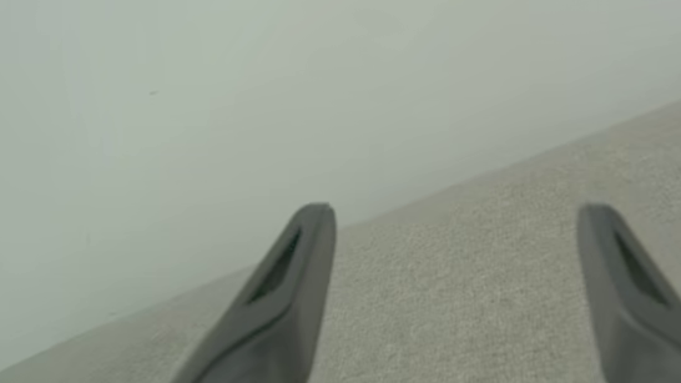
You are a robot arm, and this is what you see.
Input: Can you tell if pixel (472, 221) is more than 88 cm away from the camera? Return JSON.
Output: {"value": false}
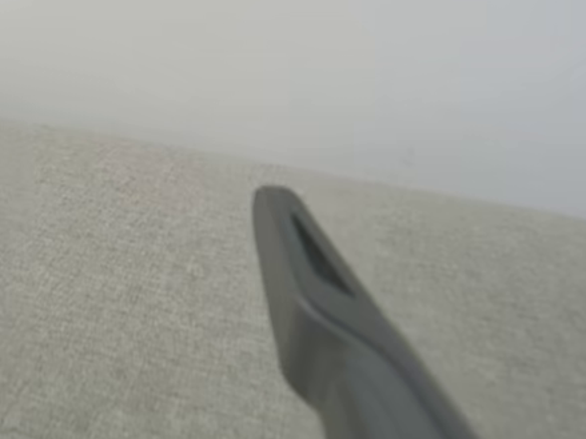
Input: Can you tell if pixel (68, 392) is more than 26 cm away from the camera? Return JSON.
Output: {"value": false}
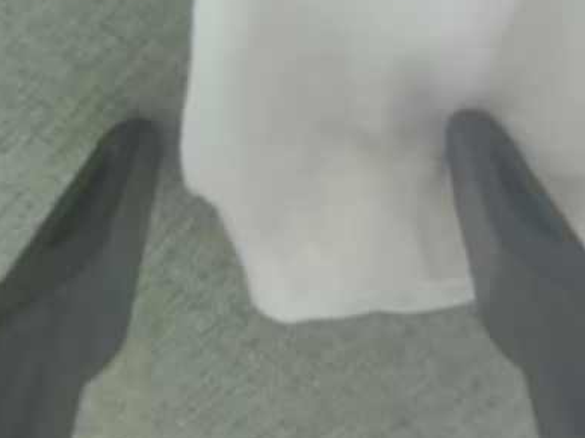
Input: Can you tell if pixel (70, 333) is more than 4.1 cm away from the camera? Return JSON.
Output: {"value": true}
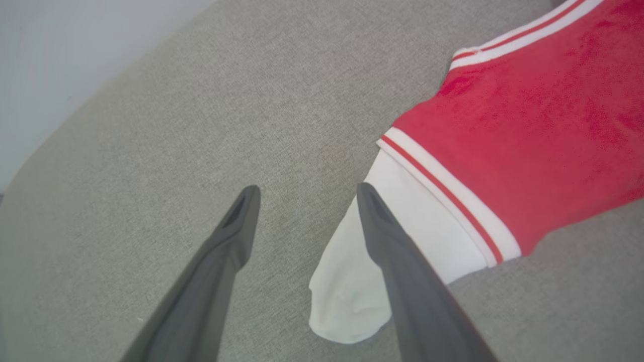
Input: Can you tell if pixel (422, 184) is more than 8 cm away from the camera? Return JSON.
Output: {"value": true}
